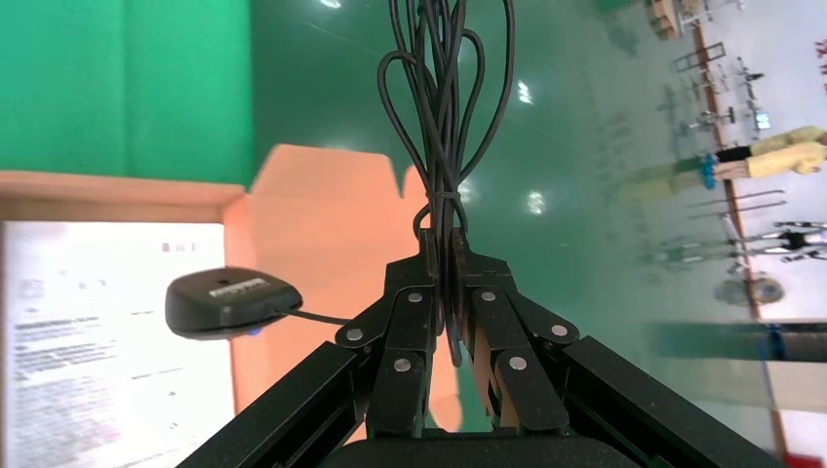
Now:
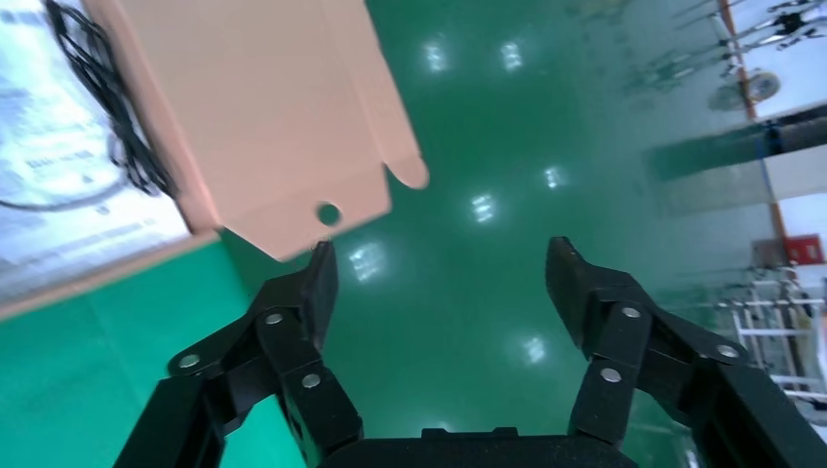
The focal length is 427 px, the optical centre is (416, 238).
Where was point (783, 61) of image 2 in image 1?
[787, 272]
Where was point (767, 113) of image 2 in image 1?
[771, 317]
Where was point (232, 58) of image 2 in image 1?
[325, 303]
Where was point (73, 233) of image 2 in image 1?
[141, 446]
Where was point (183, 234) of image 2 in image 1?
hidden
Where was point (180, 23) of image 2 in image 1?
[293, 273]
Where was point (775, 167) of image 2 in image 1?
[777, 372]
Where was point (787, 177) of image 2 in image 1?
[789, 387]
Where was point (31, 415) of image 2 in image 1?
out of view
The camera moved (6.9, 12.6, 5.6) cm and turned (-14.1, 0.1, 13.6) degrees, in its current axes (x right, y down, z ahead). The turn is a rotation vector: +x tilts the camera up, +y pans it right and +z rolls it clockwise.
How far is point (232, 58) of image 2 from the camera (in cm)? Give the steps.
Same point in image 1: (325, 303)
Lens distortion: small
Corrected for the turn = (325, 303) rotated by (14.1, -0.1, -13.6) degrees = (331, 218)
Parallax in y = 218 - 58 = 160 px
Pixels from centre = 218 - 238 = -20 px
Depth = (focal length × move down - pixels from centre × move ahead) / parallax = (427 × 12.6 - (-20) × 5.6) / 160 = (5380.2 - (-112)) / 160 = 5492.2 / 160 = 34.3 cm
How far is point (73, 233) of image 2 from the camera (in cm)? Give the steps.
Same point in image 1: (141, 446)
Lens distortion: small
Corrected for the turn = (141, 446) rotated by (14.1, -0.1, -13.6) degrees = (206, 380)
Parallax in y = 380 - 233 = 147 px
Pixels from centre = 380 - 238 = 142 px
Depth = (focal length × move down - pixels from centre × move ahead) / parallax = (427 × 12.6 - 142 × 5.6) / 147 = (5380.2 - 795.2) / 147 = 4585 / 147 = 31.2 cm
